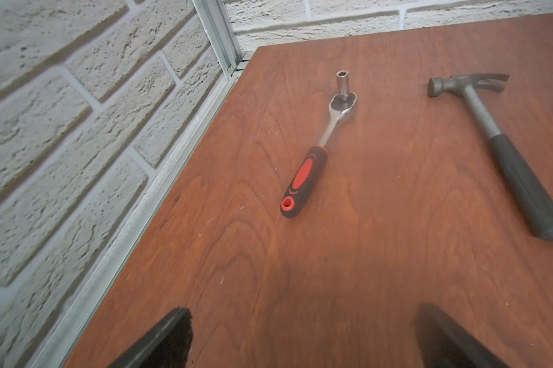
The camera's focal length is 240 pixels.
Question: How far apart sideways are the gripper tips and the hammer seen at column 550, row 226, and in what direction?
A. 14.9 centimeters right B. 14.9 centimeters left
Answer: A. 14.9 centimeters right

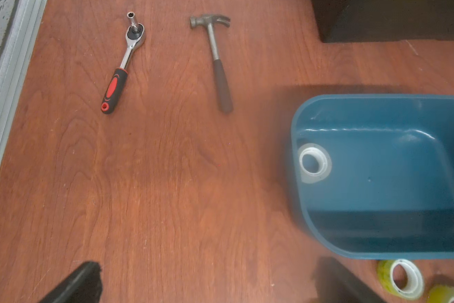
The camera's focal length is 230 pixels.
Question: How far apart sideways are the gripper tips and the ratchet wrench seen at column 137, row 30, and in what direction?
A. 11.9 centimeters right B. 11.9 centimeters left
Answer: B. 11.9 centimeters left

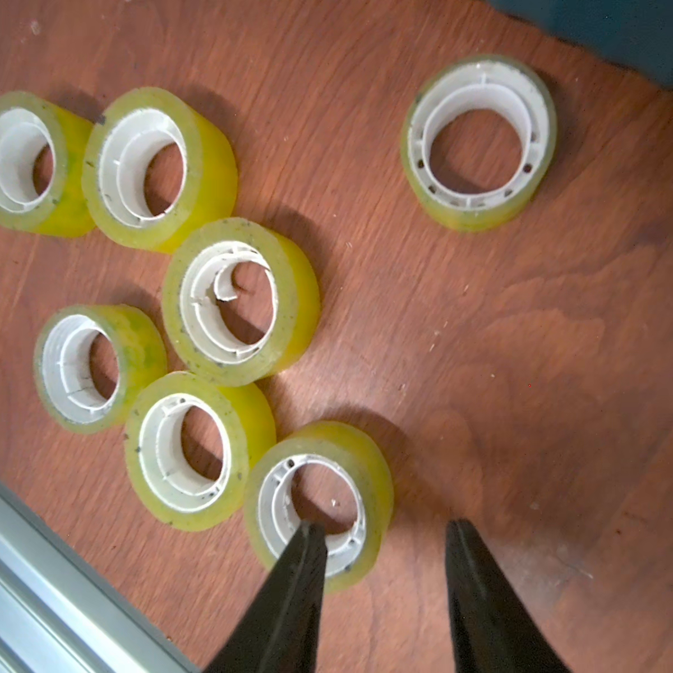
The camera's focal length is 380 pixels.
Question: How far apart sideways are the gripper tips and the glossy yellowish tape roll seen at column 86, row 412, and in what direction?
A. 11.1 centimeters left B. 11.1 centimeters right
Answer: A. 11.1 centimeters left

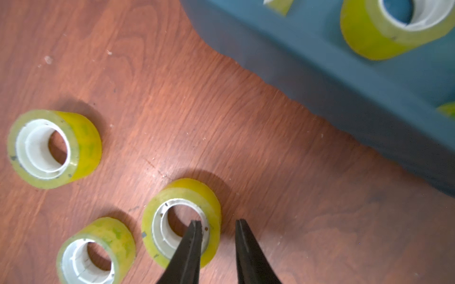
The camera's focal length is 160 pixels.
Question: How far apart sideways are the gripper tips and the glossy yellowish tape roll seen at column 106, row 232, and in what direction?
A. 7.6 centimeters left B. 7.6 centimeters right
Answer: A. 7.6 centimeters left

